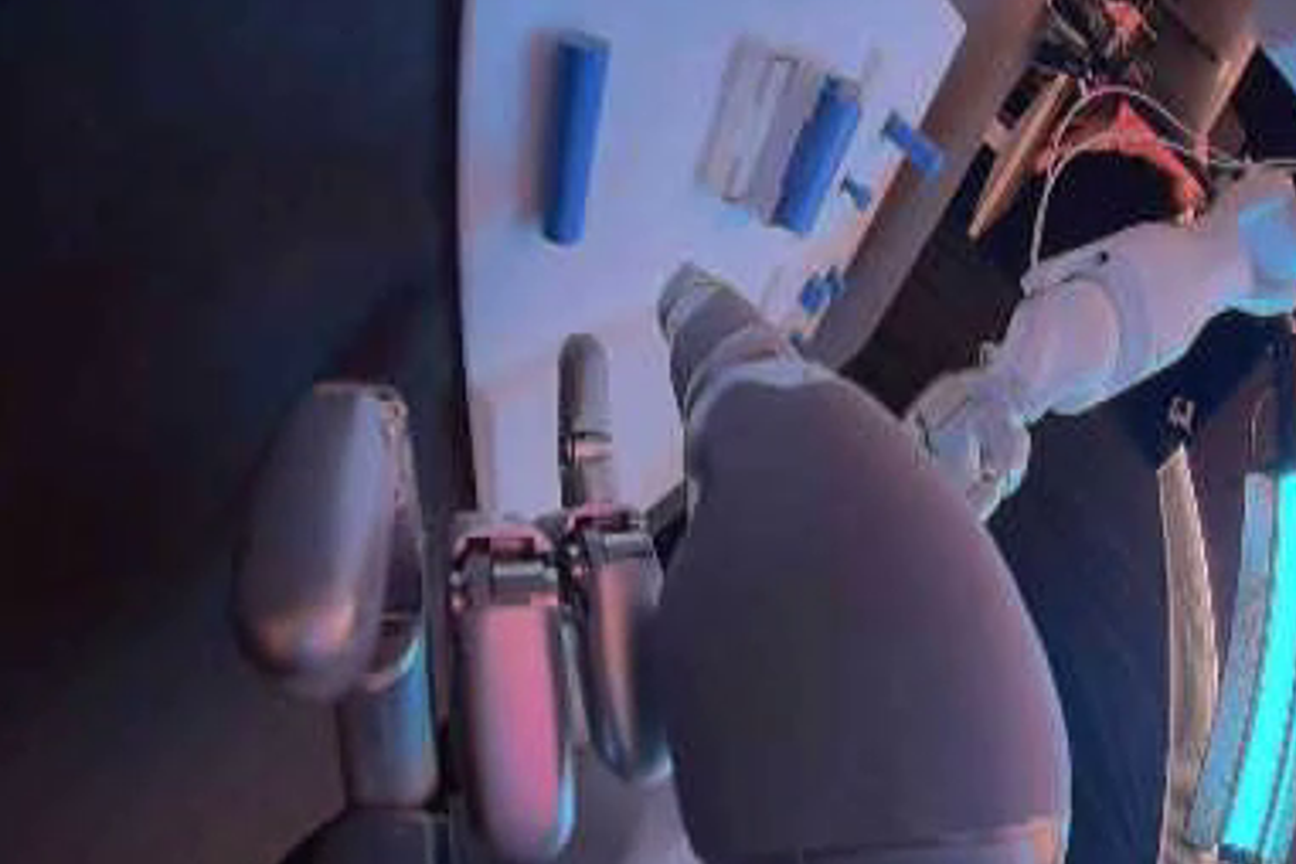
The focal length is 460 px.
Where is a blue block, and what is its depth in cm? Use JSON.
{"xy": [576, 62], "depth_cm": 9.6}
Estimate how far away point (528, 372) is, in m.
0.18
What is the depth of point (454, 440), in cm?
17.4
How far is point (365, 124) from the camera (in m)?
0.08
